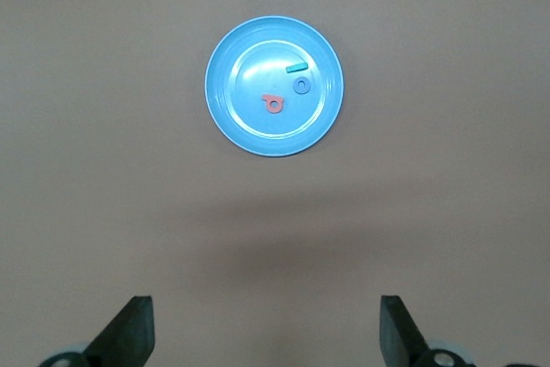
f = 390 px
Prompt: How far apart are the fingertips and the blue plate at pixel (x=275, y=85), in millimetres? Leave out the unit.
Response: 436

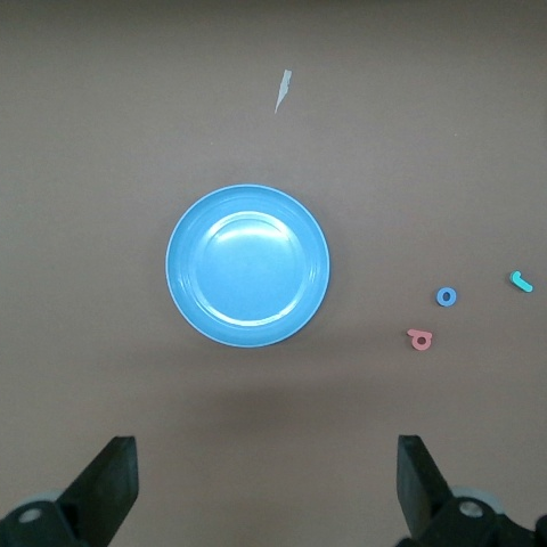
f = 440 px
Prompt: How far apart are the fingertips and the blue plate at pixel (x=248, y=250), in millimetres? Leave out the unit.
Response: 403

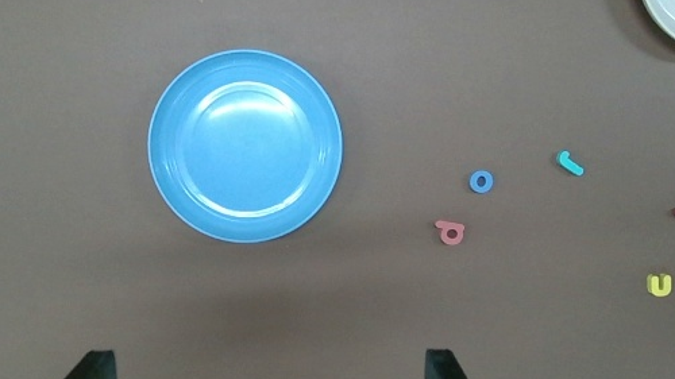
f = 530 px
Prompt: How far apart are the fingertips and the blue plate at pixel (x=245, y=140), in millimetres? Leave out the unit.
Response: 400

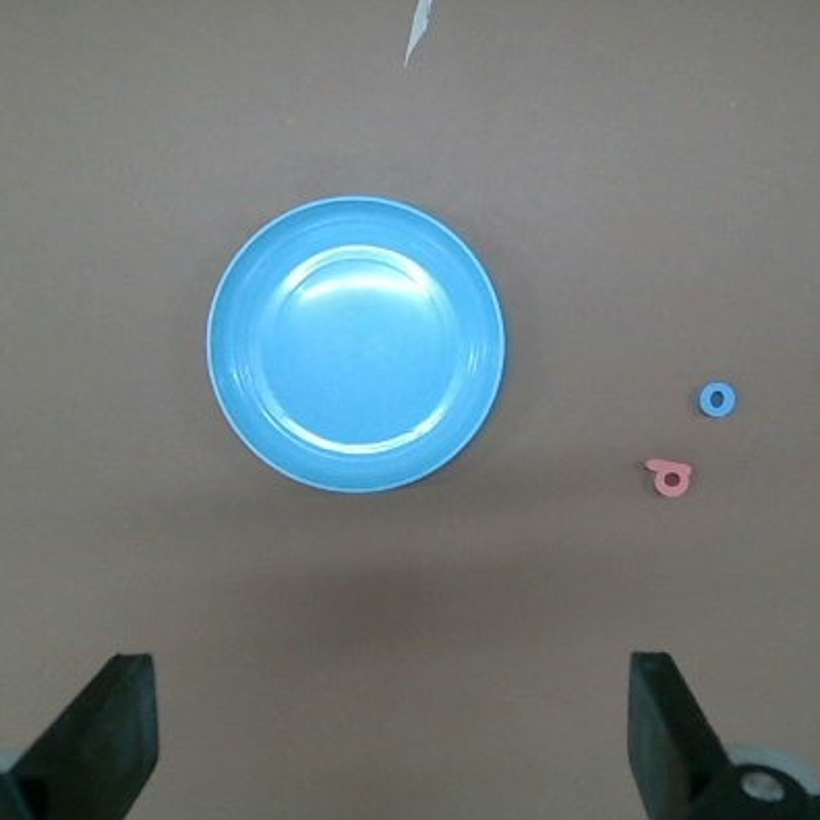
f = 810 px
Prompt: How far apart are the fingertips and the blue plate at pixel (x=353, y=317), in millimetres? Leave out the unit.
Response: 403

